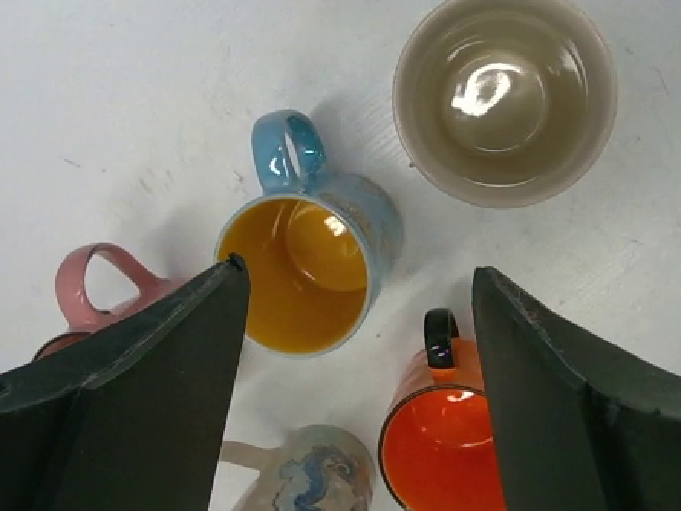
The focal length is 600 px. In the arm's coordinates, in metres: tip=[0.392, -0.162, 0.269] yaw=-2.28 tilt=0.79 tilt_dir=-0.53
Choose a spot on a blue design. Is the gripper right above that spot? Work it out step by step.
Blue design: pixel (323, 496)
Where the gripper would land: (441, 193)
Offset right in the image ~ -0.059 m
Offset up in the image ~ -0.175 m
Image right, in the arm's axes = (cos(yaw), sin(yaw)) = (cos(-2.28), sin(-2.28)) = (-0.651, -0.759)
Image up, in the arm's axes = (-sin(yaw), cos(yaw)) = (0.759, -0.651)
Move = offset right * image right + offset up * image up = -0.059 * (-0.651, -0.759) + (-0.175) * (0.759, -0.651) = (-0.094, 0.159) m
New position = tip + move = (0.392, -0.162) + (-0.094, 0.159) = (0.298, -0.003) m
Length of the move = sqrt((-0.094)**2 + 0.159**2) = 0.185 m
Lined up (within 0.02 m)? 0.185 >= 0.02, so no
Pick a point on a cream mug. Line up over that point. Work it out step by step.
Cream mug: pixel (504, 83)
Where the gripper would land: (441, 193)
Offset right in the image ~ 0.037 m
Offset up in the image ~ 0.061 m
Image right, in the arm's axes = (cos(yaw), sin(yaw)) = (cos(-2.28), sin(-2.28)) = (-0.651, -0.759)
Image up, in the arm's axes = (-sin(yaw), cos(yaw)) = (0.759, -0.651)
Move = offset right * image right + offset up * image up = 0.037 * (-0.651, -0.759) + 0.061 * (0.759, -0.651) = (0.022, -0.068) m
New position = tip + move = (0.392, -0.162) + (0.022, -0.068) = (0.414, -0.230) m
Length of the move = sqrt(0.022**2 + (-0.068)**2) = 0.071 m
Already lined up (within 0.02 m)? 0.071 >= 0.02, so no
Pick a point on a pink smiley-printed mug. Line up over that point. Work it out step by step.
Pink smiley-printed mug: pixel (84, 317)
Where the gripper would land: (441, 193)
Offset right in the image ~ -0.188 m
Offset up in the image ~ -0.065 m
Image right, in the arm's axes = (cos(yaw), sin(yaw)) = (cos(-2.28), sin(-2.28)) = (-0.651, -0.759)
Image up, in the arm's axes = (-sin(yaw), cos(yaw)) = (0.759, -0.651)
Move = offset right * image right + offset up * image up = -0.188 * (-0.651, -0.759) + (-0.065) * (0.759, -0.651) = (0.073, 0.185) m
New position = tip + move = (0.392, -0.162) + (0.073, 0.185) = (0.465, 0.023) m
Length of the move = sqrt(0.073**2 + 0.185**2) = 0.199 m
Already lined up (within 0.02 m)? 0.199 >= 0.02, so no
